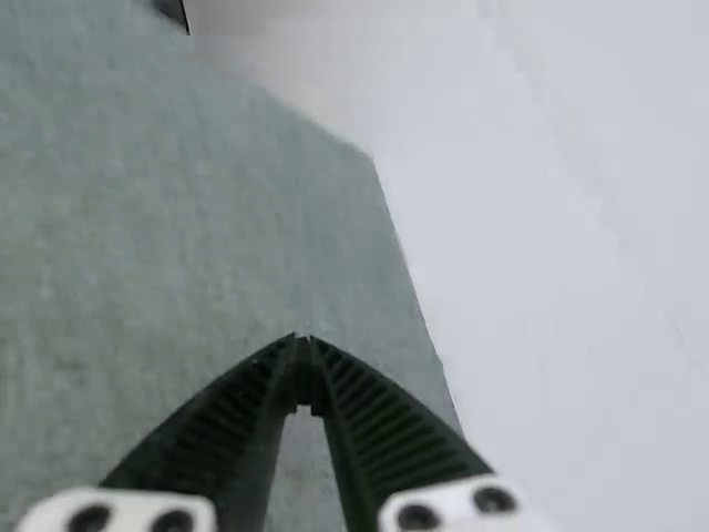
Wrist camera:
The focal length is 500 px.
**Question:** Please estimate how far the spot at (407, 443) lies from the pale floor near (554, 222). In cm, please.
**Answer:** 39.4 cm

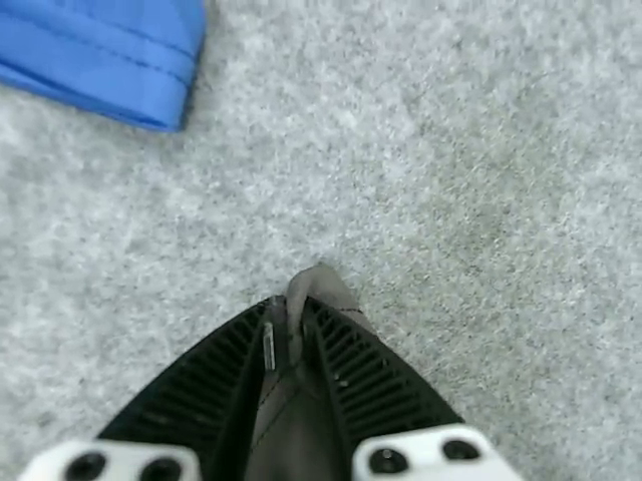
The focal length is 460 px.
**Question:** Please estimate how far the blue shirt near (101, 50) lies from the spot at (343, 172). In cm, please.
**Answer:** 6.4 cm

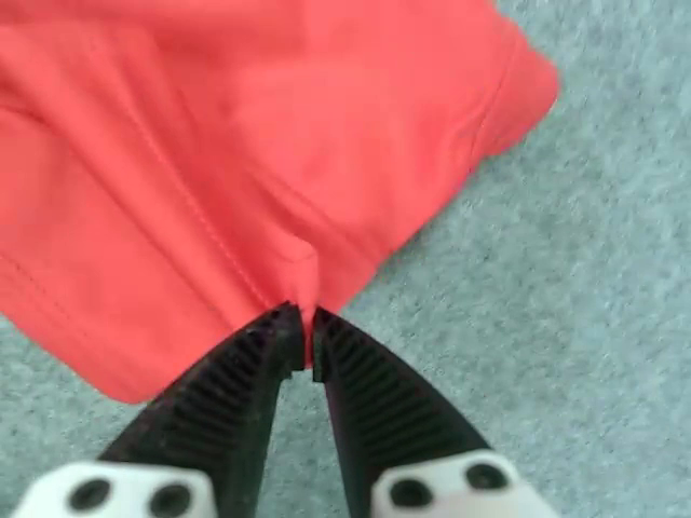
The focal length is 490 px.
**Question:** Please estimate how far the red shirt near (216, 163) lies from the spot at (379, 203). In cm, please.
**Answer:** 6.1 cm

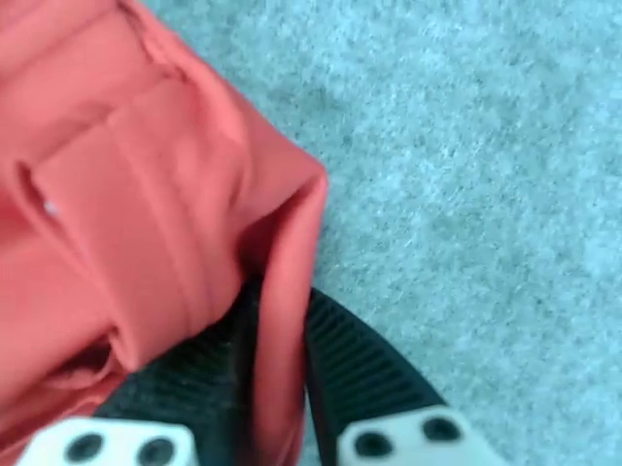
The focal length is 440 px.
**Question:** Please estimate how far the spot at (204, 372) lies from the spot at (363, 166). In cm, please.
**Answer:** 7.7 cm

